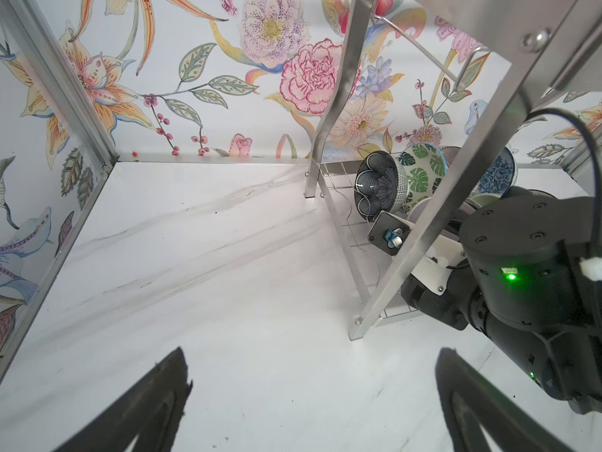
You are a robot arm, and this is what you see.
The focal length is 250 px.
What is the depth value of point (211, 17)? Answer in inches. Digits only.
16.2
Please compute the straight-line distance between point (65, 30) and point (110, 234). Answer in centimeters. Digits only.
30.3
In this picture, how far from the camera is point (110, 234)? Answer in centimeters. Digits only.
43.2
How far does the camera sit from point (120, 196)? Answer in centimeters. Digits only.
47.9
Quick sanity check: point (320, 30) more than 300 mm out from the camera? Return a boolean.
true
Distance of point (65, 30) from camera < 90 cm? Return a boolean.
true
